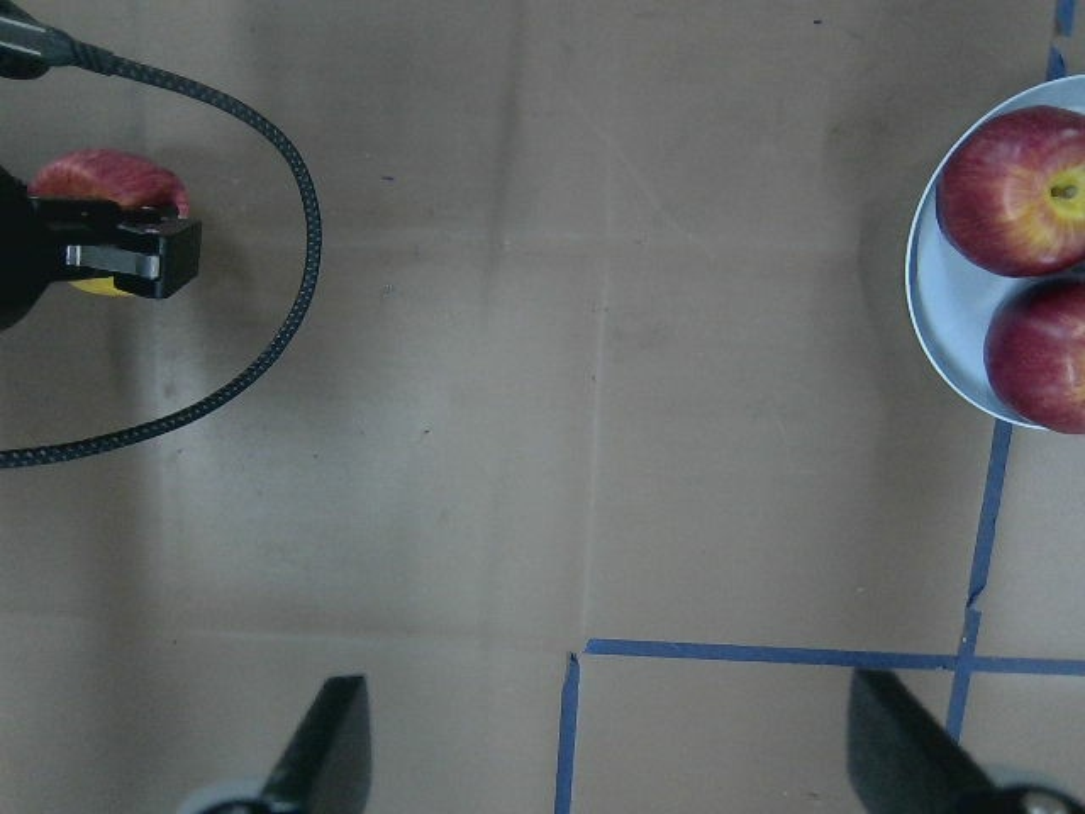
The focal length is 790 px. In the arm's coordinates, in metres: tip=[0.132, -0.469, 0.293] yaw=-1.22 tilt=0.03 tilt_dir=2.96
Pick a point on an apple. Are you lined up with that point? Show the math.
Apple: at (1011, 185)
Going straight down, the gripper lands at: (578, 444)
Gap right in the picture: about 0.195 m
Gap up in the picture: about 0.129 m
Picture right, in the arm's axes = (cos(yaw), sin(yaw)) = (cos(-1.22), sin(-1.22)) = (0.344, -0.939)
Picture up, in the arm's axes = (-sin(yaw), cos(yaw)) = (0.939, 0.344)
Move = gap right * picture right + gap up * picture up = 0.195 * (0.344, -0.939) + 0.129 * (0.939, 0.344) = (0.188, -0.139) m
Goal = tip + move = (0.132, -0.469) + (0.188, -0.139) = (0.320, -0.608) m
Distance to move = sqrt(0.188^2 + (-0.139)^2) = 0.234 m
Lined up (within 0.02 m)? 0.234 >= 0.02, so no
